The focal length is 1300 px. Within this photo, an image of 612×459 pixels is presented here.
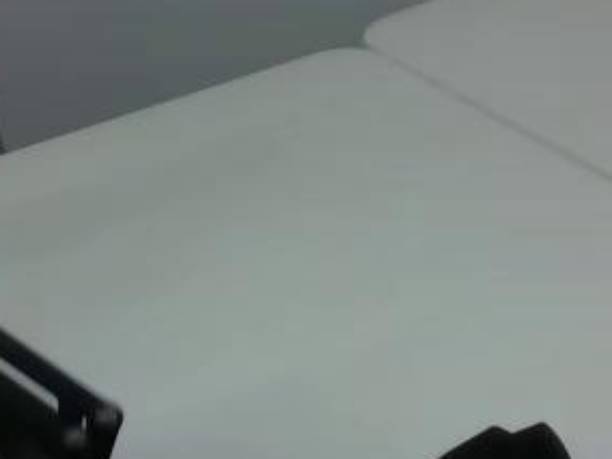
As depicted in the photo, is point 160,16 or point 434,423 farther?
point 160,16

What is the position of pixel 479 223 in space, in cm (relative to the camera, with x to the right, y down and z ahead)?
(7.6, -0.3, 58.4)

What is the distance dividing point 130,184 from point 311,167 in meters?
0.094

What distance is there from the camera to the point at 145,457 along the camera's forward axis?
466 mm

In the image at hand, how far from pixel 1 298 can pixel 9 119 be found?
34.4cm

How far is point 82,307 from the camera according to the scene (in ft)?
1.860

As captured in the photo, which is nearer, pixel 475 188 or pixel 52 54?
pixel 475 188

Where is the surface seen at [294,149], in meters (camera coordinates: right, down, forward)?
(-0.006, -0.041, 0.676)

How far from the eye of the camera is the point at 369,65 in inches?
29.92

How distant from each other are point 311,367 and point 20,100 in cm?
45.6

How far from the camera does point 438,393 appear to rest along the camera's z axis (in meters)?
0.478

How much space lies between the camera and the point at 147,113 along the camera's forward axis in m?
0.744

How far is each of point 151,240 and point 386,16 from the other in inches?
10.84

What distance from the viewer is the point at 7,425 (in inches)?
10.76

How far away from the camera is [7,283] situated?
0.594 m

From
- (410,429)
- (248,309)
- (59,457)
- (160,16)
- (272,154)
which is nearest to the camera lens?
(59,457)

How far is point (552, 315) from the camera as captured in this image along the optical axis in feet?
1.682

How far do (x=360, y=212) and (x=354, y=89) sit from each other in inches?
5.58

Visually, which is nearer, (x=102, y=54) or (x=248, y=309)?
(x=248, y=309)

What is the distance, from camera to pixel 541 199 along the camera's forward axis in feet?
1.954

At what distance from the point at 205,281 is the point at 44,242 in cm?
10.0

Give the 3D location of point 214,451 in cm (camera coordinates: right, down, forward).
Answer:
(-3.3, 8.0, 46.4)

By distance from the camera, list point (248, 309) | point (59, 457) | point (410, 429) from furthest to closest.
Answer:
point (248, 309) → point (410, 429) → point (59, 457)
